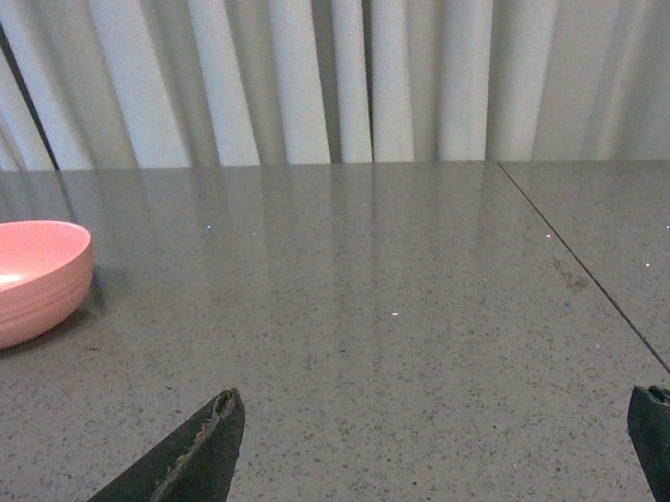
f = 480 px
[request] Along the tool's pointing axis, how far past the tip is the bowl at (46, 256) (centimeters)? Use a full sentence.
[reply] The axial distance from the jaws to the bowl is 26.6cm.
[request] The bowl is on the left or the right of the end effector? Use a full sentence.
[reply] To center on the bowl, the arm must translate left.
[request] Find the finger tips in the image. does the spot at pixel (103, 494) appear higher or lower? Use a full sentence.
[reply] The spot at pixel (103, 494) is lower in the image.
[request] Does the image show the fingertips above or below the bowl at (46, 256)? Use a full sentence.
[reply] The fingertips appear below the bowl at (46, 256) in the image.
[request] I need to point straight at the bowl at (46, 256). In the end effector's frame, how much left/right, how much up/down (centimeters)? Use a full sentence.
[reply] The sideways and vertical offset from the gripper's axis to the bowl at (46, 256) is 28.0cm left and 9.5cm down.
